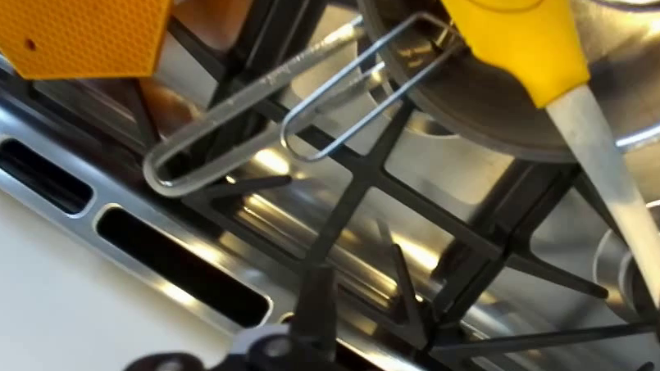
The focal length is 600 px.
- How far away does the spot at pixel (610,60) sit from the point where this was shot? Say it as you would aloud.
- thirty-two centimetres
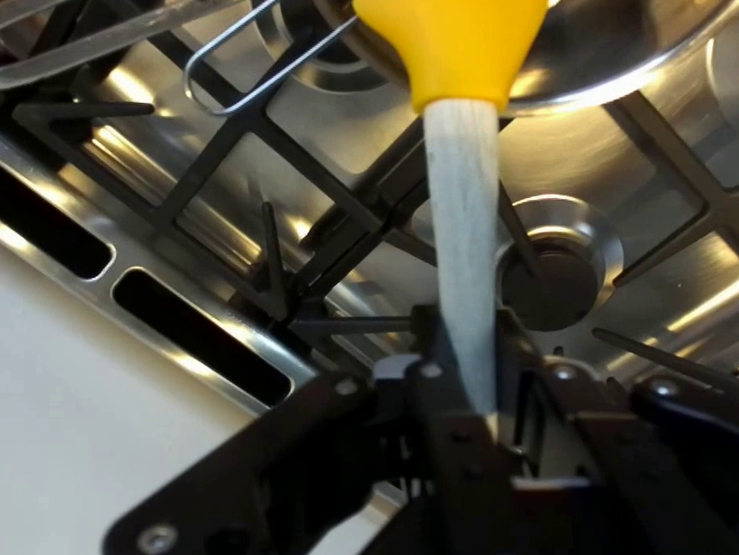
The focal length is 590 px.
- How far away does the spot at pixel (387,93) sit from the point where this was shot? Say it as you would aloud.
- thirty-nine centimetres
